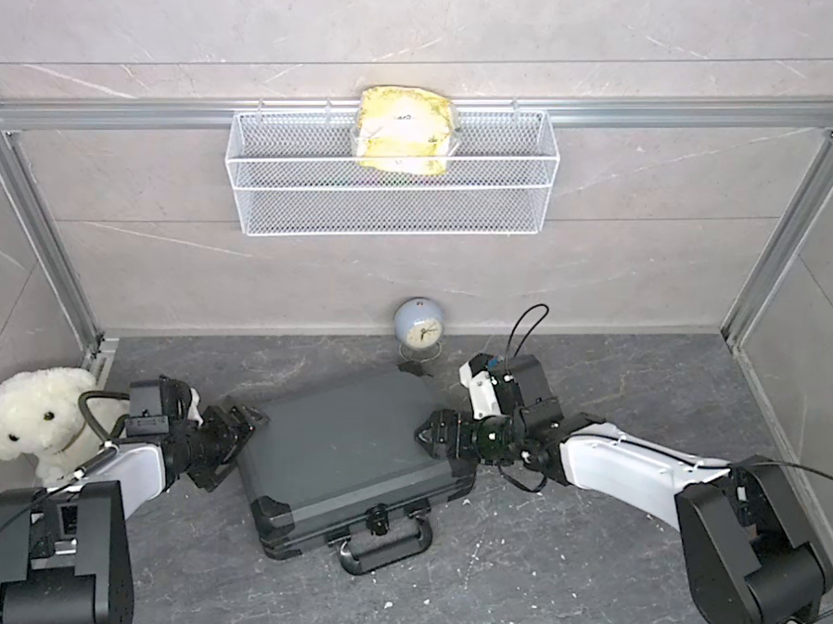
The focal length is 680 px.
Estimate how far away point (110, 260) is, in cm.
114.3
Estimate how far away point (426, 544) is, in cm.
95.7
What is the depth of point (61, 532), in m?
0.56
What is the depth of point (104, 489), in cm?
53.6
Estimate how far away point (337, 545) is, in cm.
93.2
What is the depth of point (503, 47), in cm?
88.0
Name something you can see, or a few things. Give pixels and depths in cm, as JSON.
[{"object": "yellow packet in basket", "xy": [403, 131], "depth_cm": 87.7}, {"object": "white wire mesh basket", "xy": [281, 178], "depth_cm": 90.6}]
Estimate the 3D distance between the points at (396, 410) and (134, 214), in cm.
52.5
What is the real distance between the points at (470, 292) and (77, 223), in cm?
66.7
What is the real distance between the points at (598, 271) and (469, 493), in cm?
46.8
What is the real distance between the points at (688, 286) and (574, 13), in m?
0.55
